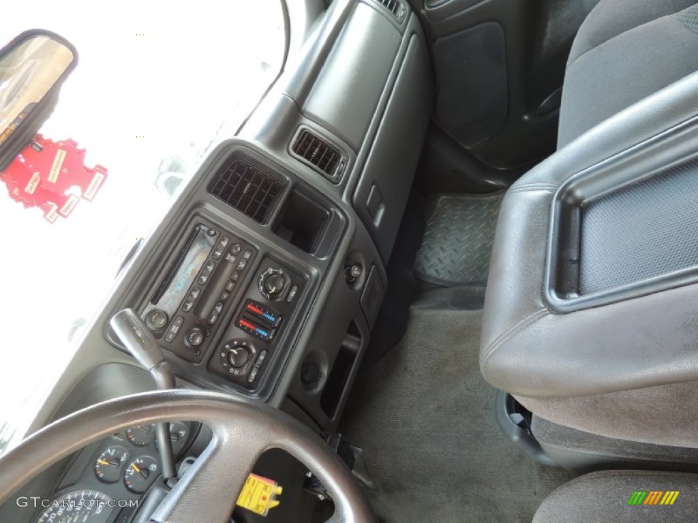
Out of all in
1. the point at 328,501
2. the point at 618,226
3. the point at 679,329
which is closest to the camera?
the point at 679,329

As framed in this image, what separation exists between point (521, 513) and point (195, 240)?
996 mm

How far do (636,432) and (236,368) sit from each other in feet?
2.42

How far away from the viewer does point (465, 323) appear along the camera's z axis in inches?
69.8

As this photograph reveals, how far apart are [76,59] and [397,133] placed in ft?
2.78

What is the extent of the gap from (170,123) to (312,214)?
1.48ft

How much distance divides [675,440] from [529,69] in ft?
4.34

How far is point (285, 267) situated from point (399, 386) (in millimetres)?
603

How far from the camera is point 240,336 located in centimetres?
124

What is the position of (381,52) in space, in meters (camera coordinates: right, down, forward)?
(0.09, -0.59, 1.66)

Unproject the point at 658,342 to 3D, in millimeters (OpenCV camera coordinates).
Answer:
(387, 102, 738)

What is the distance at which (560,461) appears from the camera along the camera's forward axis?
119 cm

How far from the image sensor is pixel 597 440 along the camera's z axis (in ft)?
3.47

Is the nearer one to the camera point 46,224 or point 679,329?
point 679,329

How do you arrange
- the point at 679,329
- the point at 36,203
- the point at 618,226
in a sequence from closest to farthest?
the point at 679,329 < the point at 618,226 < the point at 36,203

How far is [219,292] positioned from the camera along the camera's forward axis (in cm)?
122

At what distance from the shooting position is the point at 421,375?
1.72 metres

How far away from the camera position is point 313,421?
53.7 inches

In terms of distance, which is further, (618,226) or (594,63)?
(594,63)

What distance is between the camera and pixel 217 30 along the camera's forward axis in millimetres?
1713

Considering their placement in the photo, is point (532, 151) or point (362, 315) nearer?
point (362, 315)

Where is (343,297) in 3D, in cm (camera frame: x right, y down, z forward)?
(-1, 9, 144)

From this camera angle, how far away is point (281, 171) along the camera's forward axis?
135 cm
